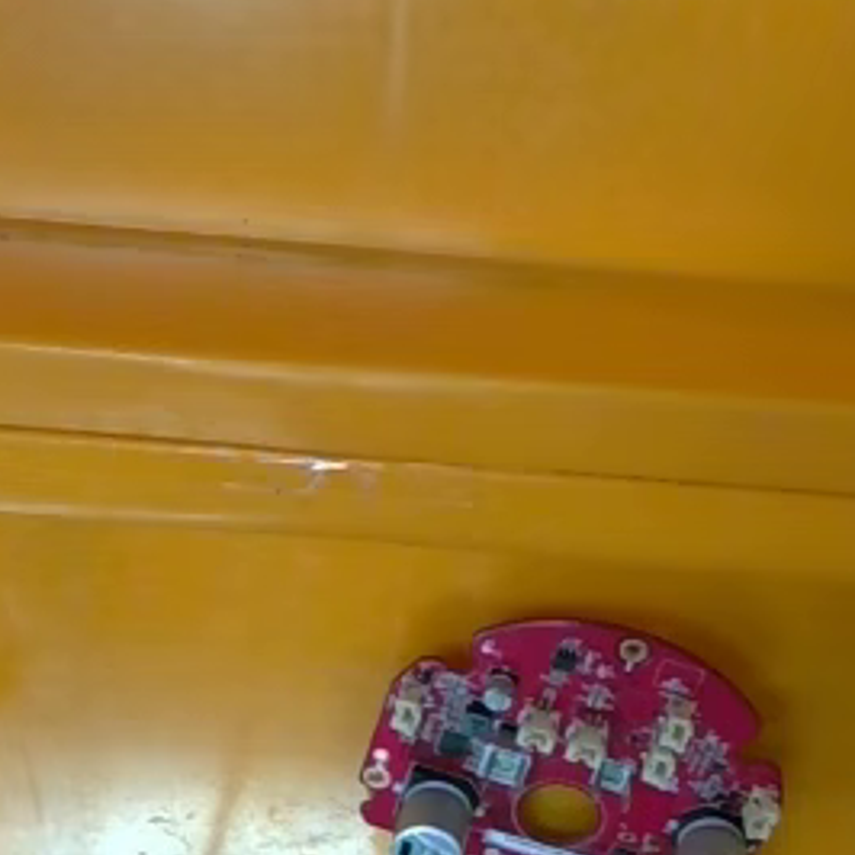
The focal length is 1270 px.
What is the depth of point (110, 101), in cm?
24.9
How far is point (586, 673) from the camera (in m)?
0.271
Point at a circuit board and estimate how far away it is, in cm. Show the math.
Position in the image: (641, 744)
Edge pixels: (378, 727), (771, 825)
Size in the image = √((771 - 378)² + (825 - 727)²) = 405 px
Real size ≈ 9.0 cm
Distance = focal length × real size / size in the image = 1270 × 9.0 / 405 = 28.2 cm
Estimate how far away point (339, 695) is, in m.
0.288
